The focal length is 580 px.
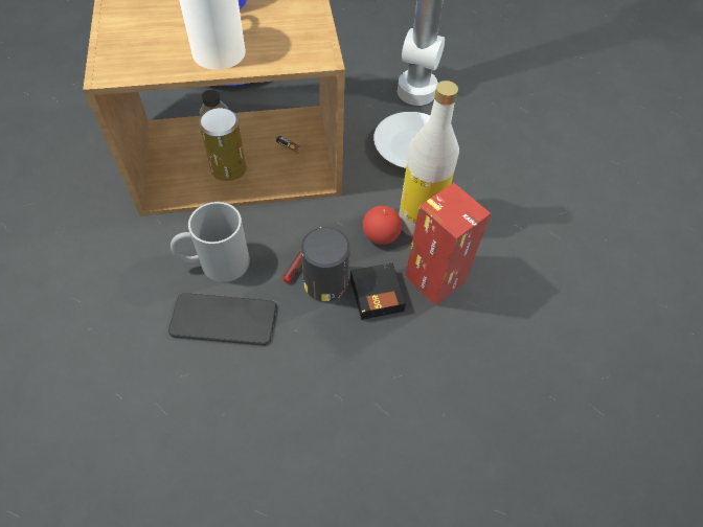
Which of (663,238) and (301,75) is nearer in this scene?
(301,75)

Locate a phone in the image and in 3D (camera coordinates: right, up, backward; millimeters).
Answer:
[223, 319], at (-202, -88, -919)

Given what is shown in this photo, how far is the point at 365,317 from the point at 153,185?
0.464 metres

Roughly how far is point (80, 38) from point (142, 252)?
62.0 centimetres

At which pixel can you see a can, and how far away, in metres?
(223, 144), 0.988 metres

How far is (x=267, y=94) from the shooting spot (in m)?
1.216

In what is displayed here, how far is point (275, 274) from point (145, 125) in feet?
1.363

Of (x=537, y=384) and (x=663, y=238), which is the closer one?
(x=537, y=384)

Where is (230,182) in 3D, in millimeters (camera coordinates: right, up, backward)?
(-221, 148, -1069)

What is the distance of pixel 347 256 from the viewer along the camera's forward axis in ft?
2.873

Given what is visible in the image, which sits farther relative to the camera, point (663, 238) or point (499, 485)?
point (663, 238)

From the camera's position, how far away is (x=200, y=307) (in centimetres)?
92.9

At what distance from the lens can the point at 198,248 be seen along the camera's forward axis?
90.0cm

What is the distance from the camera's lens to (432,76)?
1.210 meters

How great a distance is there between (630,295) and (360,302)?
1.505 feet

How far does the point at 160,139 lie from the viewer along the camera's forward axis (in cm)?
112.3

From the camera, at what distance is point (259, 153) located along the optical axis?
1111 mm

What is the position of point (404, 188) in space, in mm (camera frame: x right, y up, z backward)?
(87, 124, -962)

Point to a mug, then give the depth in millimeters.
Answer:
(221,254), 899 millimeters

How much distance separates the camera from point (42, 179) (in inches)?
42.26

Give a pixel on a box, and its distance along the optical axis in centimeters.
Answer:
(445, 243), 82.3 centimeters
